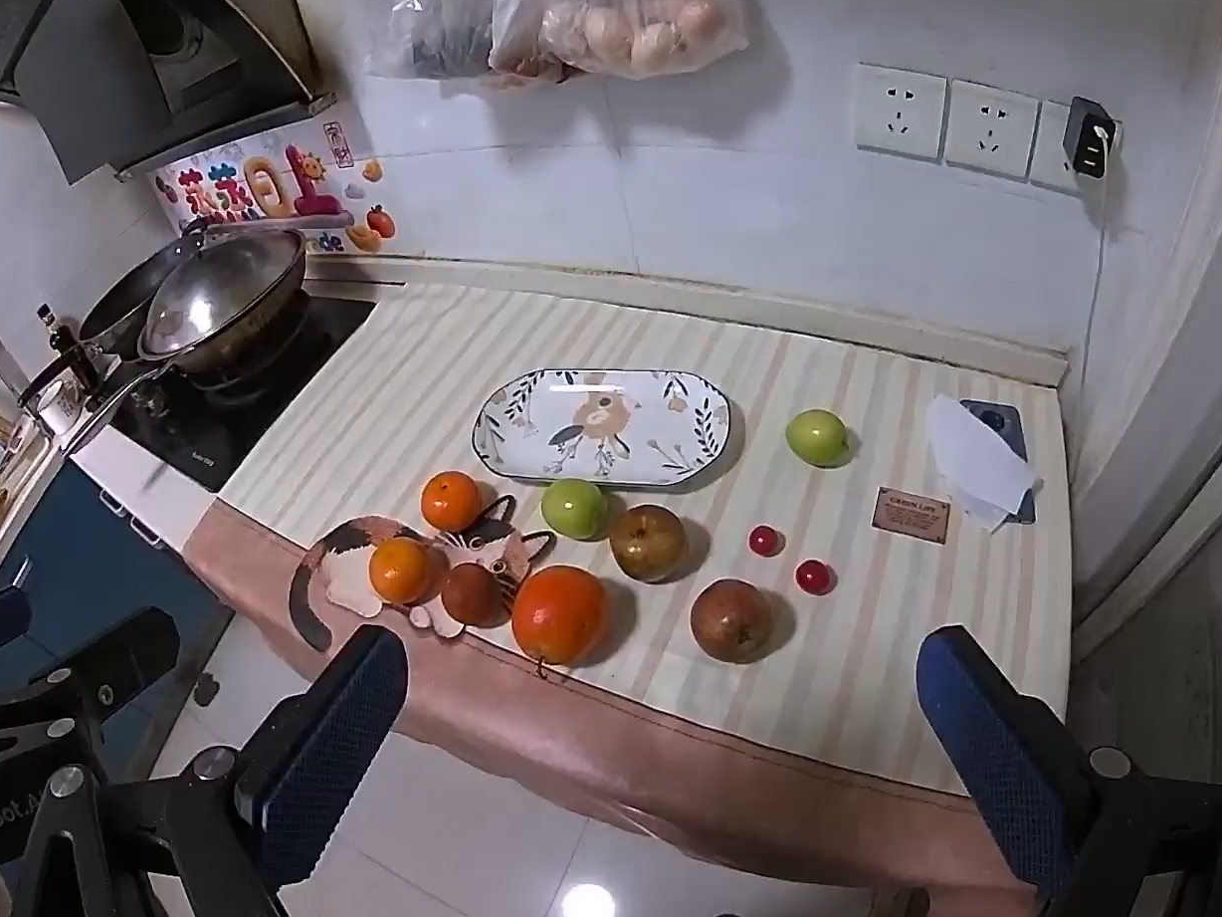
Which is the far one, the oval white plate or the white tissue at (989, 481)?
the oval white plate
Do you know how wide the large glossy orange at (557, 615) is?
0.071m
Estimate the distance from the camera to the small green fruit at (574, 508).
0.548m
